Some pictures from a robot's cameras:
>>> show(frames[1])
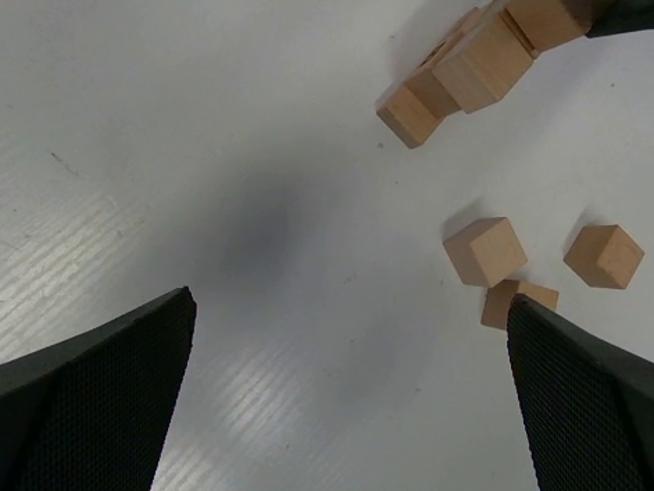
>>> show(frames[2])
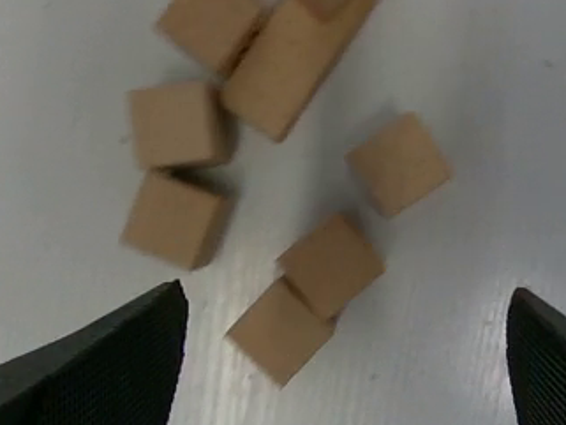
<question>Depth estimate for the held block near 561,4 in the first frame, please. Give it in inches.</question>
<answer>About 8.7 inches.</answer>
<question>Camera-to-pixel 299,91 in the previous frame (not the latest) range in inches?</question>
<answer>About 11.6 inches.</answer>
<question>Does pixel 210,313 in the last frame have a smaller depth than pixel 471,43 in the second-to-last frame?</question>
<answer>No.</answer>
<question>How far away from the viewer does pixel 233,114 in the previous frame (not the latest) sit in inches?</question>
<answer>About 11.2 inches.</answer>
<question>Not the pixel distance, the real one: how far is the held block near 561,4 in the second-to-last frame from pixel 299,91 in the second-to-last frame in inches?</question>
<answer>About 5.4 inches.</answer>
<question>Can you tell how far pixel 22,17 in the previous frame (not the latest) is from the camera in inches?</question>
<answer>About 10.1 inches.</answer>
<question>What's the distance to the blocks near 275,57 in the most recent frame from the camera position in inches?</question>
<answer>About 10.8 inches.</answer>
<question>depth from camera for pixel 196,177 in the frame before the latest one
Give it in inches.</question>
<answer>About 11.0 inches.</answer>
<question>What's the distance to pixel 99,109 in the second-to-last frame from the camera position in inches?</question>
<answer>About 10.5 inches.</answer>
